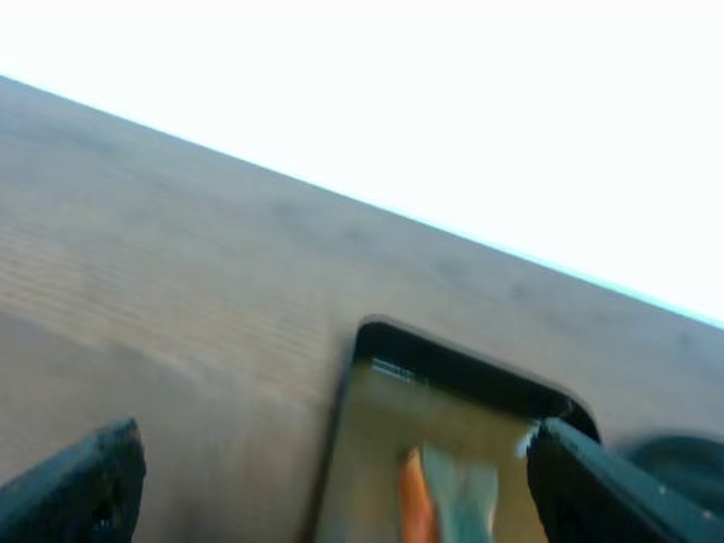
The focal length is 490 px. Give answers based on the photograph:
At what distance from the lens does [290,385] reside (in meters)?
0.335

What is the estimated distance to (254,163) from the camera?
582mm

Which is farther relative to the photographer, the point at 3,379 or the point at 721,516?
the point at 721,516

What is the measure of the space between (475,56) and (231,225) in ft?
1.014

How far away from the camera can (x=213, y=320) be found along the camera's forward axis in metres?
0.357

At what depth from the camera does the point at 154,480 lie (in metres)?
0.249

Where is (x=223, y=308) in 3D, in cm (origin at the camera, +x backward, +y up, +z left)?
(-37.1, -2.8, 10.6)

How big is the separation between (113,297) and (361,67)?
347 millimetres

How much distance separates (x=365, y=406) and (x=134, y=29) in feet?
1.487

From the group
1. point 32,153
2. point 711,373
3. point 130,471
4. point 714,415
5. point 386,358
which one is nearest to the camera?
point 130,471

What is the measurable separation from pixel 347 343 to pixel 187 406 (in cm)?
14.0

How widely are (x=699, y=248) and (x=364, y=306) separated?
48.2 centimetres

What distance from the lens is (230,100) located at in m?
0.538

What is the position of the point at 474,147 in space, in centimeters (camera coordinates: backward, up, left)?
(-57.0, 14.3, -12.8)

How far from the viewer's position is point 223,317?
0.364 metres

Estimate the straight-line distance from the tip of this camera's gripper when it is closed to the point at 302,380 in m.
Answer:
0.255

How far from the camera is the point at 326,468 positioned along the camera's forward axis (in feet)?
0.943

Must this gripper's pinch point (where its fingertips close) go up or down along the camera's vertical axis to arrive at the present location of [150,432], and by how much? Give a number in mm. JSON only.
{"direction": "down", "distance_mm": 57}

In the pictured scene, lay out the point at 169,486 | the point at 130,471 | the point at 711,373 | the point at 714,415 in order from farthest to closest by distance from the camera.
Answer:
the point at 711,373, the point at 714,415, the point at 169,486, the point at 130,471

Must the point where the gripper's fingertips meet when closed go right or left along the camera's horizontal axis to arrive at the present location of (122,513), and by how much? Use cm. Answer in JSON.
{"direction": "left", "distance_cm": 3.8}

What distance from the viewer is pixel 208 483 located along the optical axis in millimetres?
260

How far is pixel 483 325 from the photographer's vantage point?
19.30 inches

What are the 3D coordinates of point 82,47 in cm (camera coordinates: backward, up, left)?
(-51.2, 24.3, 30.3)

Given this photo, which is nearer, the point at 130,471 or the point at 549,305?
the point at 130,471

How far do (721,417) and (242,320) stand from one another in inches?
19.48

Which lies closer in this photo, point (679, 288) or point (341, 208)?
point (341, 208)

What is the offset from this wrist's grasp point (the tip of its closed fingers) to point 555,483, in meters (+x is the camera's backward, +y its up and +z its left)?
(0.007, -0.004, -0.040)
